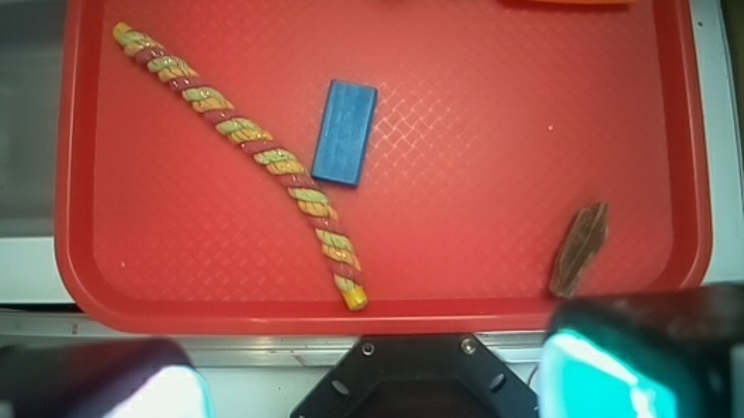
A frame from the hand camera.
Measured side to side, is the blue block at (346, 134) larger than 6.4 cm?
1. Yes 2. No
2
What is the depth value of the blue block at (346, 134)?
1. 62 cm 2. 13 cm 3. 29 cm
3
How far does the blue block at (346, 134) extend at its longest?
1. 6 cm 2. 12 cm
1
